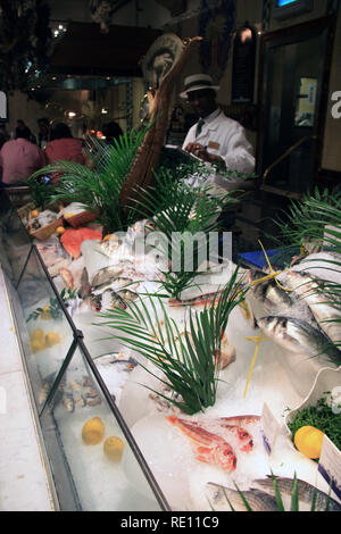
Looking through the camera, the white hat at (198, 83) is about 4.575 m away.
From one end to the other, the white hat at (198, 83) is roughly 0.244 m.
